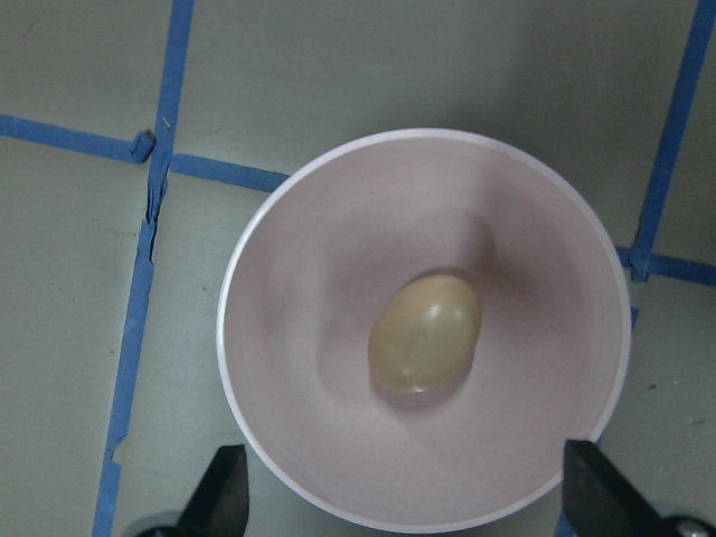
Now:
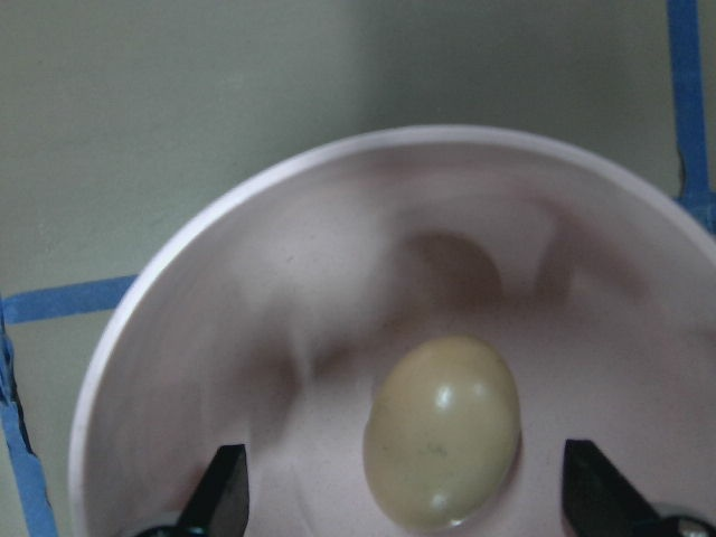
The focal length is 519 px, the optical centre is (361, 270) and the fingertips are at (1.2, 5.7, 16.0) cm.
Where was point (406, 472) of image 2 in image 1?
[394, 348]
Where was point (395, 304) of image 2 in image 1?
[422, 249]
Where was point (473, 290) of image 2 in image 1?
[475, 257]
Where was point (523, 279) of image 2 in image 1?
[510, 261]
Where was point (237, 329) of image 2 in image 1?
[324, 225]
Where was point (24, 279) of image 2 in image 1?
[192, 145]
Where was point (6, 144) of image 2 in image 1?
[214, 55]
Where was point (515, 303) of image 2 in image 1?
[500, 275]
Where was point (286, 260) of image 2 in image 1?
[370, 192]
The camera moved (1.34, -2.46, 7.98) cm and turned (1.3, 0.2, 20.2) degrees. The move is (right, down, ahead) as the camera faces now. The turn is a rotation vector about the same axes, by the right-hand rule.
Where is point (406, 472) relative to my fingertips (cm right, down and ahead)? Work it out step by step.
Match in image 1: (394, 348)
Lens distortion: small
With the camera's turn undone = (394, 348) rotated by (-1.3, -0.2, -20.2) degrees = (419, 344)
Shift in y = 344 - 472 = -128 px
Pixels from centre = 344 - 270 = 74 px
Depth = (focal length * move down - pixels from centre * move ahead) / shift = (519 * (-2.46) - 74 * 7.98) / (-128) = (-1276.74 - 590.52) / (-128) = -1867.26 / (-128) = 14.6 cm
Right of the camera = (x - centre x) * depth / focal length = (406 - 361) * 14.6 / 519 = 1.3 cm
Down from the camera = (y - centre y) * depth / focal length = (472 - 270) * 14.6 / 519 = 5.7 cm
Offset = (right, down, depth) - fingertips = (1.3, 5.7, 14.6) - (1.2, 5.7, 16.0) = (0.1, 0.0, -1.4) cm
Is that point where the fingertips would close? yes
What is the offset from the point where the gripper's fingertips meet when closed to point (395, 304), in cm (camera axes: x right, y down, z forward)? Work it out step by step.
Match in image 1: (422, 249)
Lens distortion: small
With the camera's turn undone = (422, 249) rotated by (-1.3, -0.2, -20.2) degrees = (411, 241)
Shift in y = 241 - 304 = -63 px
Pixels from centre = 241 - 270 = -29 px
Depth = (focal length * move down - pixels from centre * move ahead) / shift = (519 * (-2.46) - (-29) * 7.98) / (-63) = (-1276.74 - (-231.42)) / (-63) = -1045.32 / (-63) = 16.6 cm
Right of the camera = (x - centre x) * depth / focal length = (395 - 361) * 16.6 / 519 = 1.1 cm
Down from the camera = (y - centre y) * depth / focal length = (304 - 270) * 16.6 / 519 = 1.1 cm
Offset = (right, down, depth) - fingertips = (1.1, 1.1, 16.6) - (1.2, 5.7, 16.0) = (-0.1, -4.6, 0.6) cm
Is that point where the fingertips would close? no
